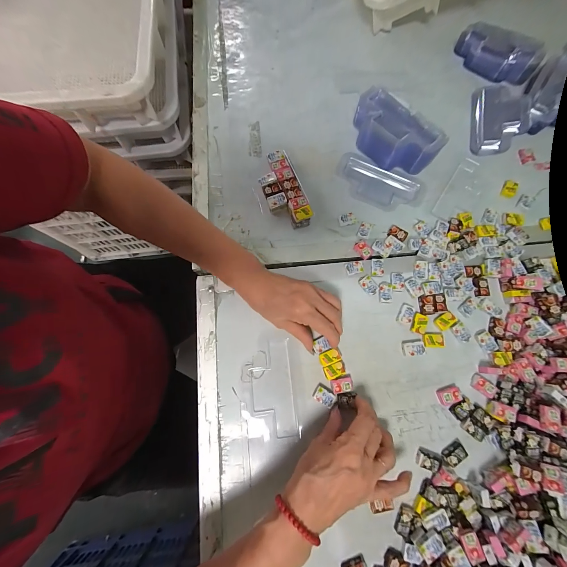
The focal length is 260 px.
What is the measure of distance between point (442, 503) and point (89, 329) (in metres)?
0.41

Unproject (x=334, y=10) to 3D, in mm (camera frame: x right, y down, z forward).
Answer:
(104, -550, 521)

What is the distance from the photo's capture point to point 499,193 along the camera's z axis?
408 millimetres

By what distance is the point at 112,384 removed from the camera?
26.6cm

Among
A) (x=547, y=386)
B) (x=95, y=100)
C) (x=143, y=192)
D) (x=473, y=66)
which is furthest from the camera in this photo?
(x=473, y=66)

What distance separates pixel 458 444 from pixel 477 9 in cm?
81.3

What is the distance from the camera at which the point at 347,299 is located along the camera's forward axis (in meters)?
0.36

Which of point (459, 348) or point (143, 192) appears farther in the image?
point (459, 348)

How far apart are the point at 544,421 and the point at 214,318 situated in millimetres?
412

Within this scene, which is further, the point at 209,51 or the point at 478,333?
the point at 209,51

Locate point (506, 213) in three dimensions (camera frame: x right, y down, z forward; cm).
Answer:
(34.0, -10.7, 39.5)

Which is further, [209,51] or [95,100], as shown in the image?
[209,51]

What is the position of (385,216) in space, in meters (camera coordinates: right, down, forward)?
(0.155, -0.101, 0.393)

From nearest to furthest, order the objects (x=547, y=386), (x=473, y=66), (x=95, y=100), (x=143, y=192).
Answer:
1. (x=143, y=192)
2. (x=547, y=386)
3. (x=95, y=100)
4. (x=473, y=66)

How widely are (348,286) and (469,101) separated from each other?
1.349ft

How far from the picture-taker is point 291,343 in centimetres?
34.2

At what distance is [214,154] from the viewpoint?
422 millimetres

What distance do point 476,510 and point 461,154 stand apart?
1.600 feet

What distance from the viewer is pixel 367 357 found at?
339 mm

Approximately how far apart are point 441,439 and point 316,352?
184mm

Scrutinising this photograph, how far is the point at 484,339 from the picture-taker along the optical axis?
0.34m

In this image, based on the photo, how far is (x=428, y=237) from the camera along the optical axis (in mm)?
371

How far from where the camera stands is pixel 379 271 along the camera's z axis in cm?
36.1
